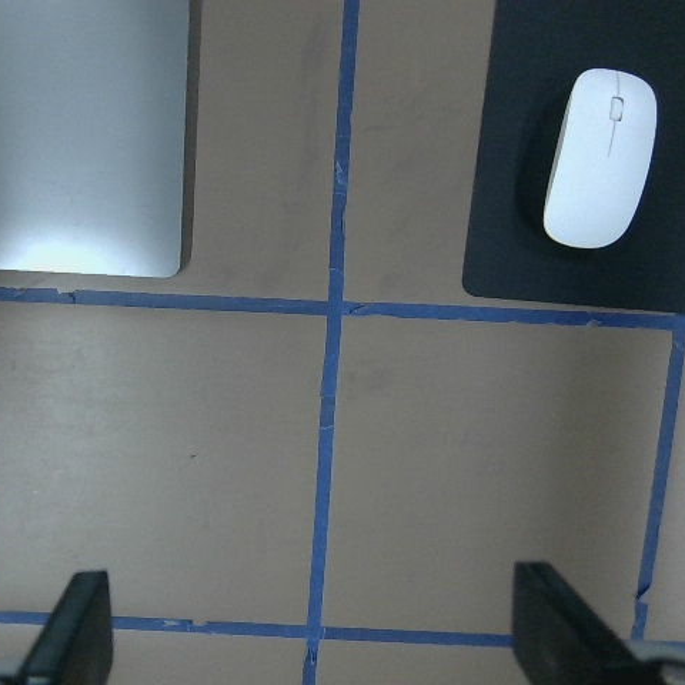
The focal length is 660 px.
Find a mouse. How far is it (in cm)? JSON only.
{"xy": [601, 157], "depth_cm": 41.5}
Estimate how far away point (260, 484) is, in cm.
47.4
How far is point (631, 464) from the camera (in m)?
0.468
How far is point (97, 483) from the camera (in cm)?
47.6
